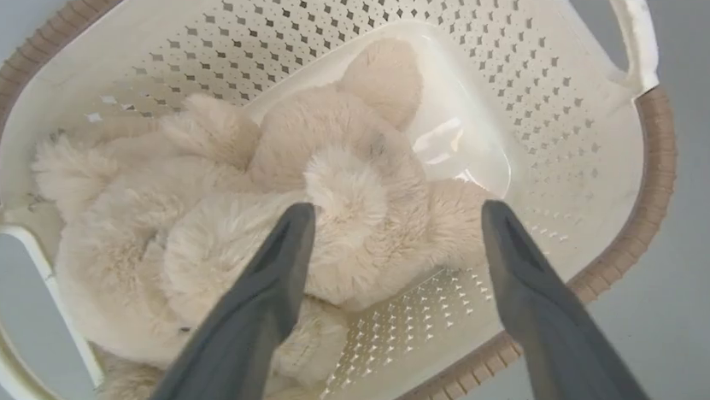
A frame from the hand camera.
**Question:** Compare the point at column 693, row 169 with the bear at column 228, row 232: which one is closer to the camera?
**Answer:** the bear at column 228, row 232

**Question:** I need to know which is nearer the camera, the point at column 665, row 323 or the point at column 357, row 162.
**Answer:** the point at column 357, row 162

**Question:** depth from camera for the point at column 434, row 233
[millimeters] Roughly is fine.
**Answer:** 253 millimetres

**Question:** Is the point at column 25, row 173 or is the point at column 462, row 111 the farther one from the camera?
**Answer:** the point at column 462, row 111

